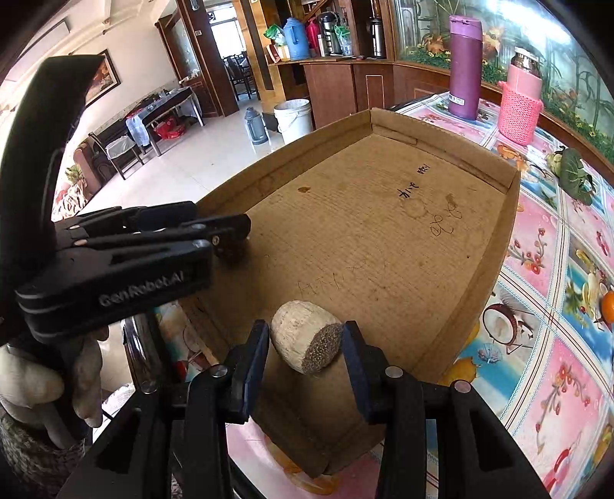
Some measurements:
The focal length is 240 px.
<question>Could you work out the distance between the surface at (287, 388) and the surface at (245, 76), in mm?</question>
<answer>4568</answer>
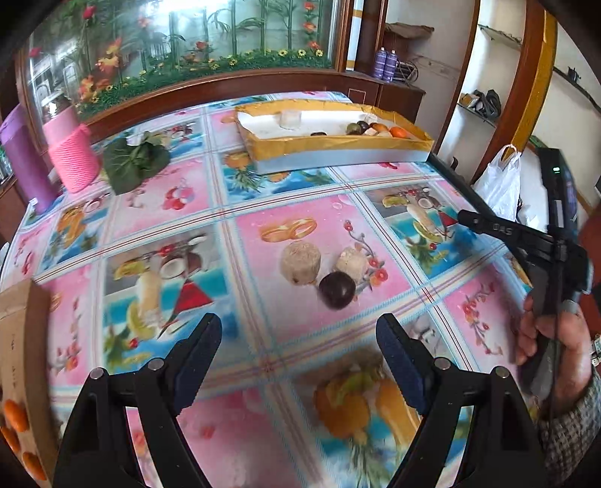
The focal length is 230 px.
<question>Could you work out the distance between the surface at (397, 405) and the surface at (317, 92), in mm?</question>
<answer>590</answer>
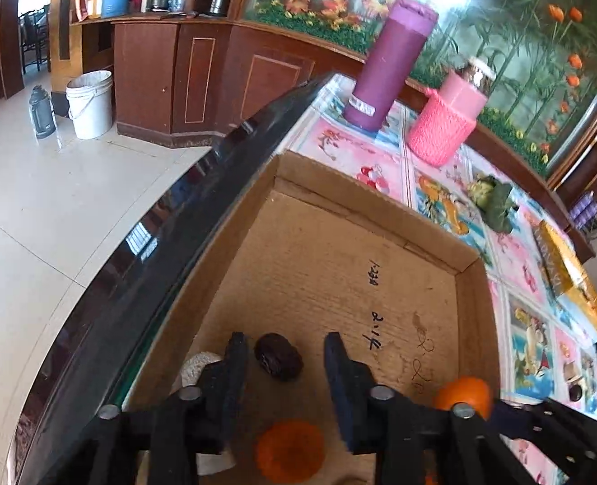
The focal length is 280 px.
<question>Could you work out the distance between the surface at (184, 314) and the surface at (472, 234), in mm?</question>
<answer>339</answer>
